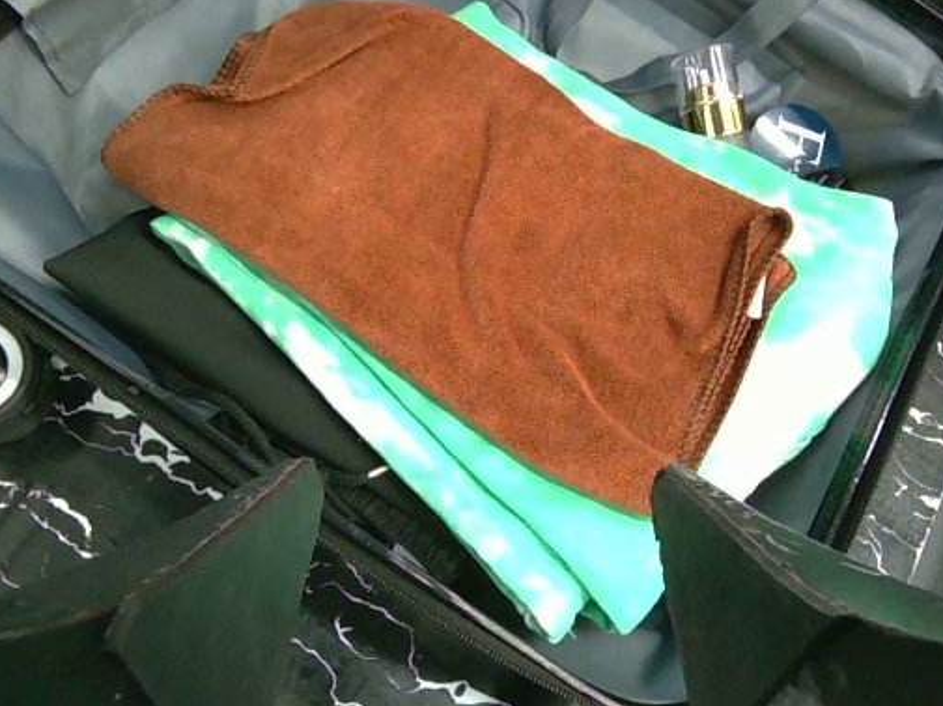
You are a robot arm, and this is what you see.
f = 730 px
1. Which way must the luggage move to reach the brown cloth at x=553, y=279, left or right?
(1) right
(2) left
1
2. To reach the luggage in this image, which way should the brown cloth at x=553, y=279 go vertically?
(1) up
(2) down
1
